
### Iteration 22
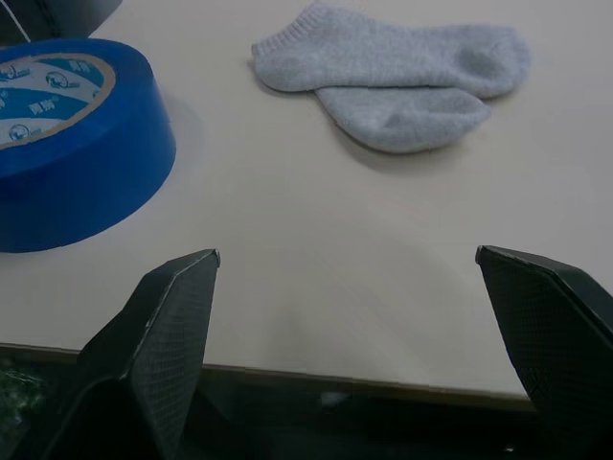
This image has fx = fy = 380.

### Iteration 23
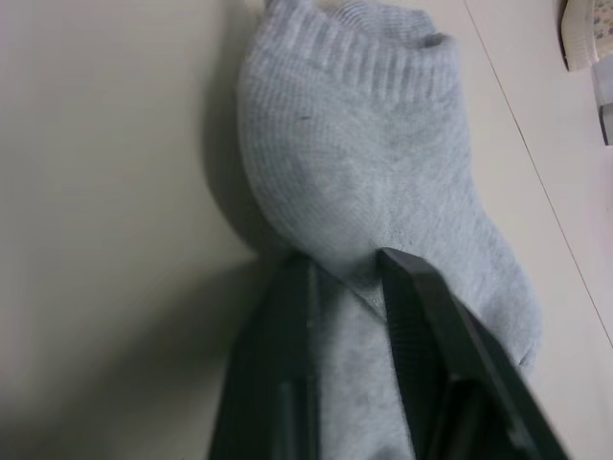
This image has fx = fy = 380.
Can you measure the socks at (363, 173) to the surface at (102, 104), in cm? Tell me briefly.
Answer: Best guess: 5.8 centimeters.
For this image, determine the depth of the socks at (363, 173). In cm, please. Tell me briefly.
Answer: Close to 9.4 centimeters.
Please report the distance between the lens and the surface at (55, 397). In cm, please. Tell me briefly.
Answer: The camera is 6.1 centimeters from the surface at (55, 397).
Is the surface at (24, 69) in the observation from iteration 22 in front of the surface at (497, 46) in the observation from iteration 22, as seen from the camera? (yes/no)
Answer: Yes
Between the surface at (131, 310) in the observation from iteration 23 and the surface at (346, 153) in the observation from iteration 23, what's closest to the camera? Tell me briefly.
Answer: It's the surface at (131, 310) in the observation from iteration 23.
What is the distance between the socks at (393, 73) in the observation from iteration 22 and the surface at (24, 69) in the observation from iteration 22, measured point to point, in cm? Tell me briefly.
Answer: Around 22.8 centimeters, point to point.
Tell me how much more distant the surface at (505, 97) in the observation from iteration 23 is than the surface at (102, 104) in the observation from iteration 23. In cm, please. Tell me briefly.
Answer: Something like 13.1 centimeters.
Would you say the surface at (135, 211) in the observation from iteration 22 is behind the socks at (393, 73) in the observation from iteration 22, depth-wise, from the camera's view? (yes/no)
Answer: No
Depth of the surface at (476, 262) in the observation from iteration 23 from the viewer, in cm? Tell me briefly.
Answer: Around 13.7 centimeters.
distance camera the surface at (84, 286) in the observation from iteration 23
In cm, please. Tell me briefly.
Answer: That's 6.4 centimeters.
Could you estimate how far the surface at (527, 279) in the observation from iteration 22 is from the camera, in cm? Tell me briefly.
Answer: Around 7.6 centimeters.
